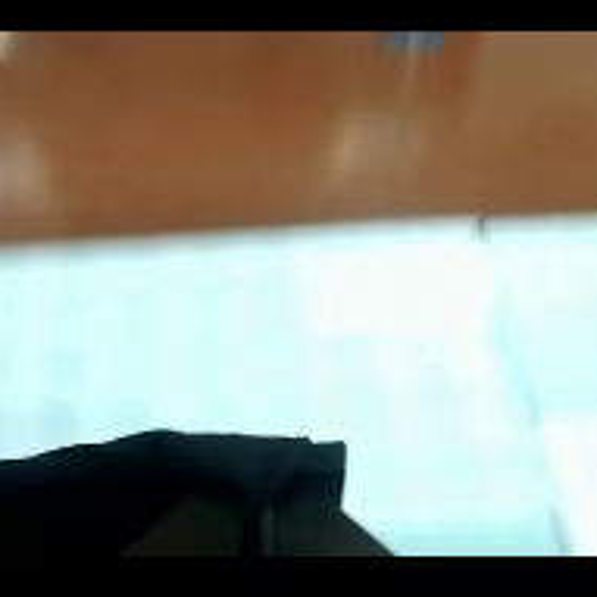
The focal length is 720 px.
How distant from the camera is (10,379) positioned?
731 millimetres

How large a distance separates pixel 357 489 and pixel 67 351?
33.8cm

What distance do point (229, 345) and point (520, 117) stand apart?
1.281 ft

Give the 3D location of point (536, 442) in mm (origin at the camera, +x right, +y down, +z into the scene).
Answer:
(230, 140, 710)

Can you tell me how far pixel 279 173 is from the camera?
82.0 cm

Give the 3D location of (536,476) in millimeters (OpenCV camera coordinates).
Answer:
(224, 169, 690)

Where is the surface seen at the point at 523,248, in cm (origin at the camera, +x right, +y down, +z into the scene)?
(25.8, -5.7, 85.0)

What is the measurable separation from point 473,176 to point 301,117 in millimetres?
217

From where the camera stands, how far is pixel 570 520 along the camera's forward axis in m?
0.666

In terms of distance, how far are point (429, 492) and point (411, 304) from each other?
8.44 inches

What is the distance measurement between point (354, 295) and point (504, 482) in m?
0.255

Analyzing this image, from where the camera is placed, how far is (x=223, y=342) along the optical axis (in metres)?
0.768

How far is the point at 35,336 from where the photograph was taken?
763 mm

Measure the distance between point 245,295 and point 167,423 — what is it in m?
0.176

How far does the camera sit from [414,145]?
2.637ft

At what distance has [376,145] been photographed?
0.800 meters

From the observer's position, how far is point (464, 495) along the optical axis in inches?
26.66

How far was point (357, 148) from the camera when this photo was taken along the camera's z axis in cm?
80.1
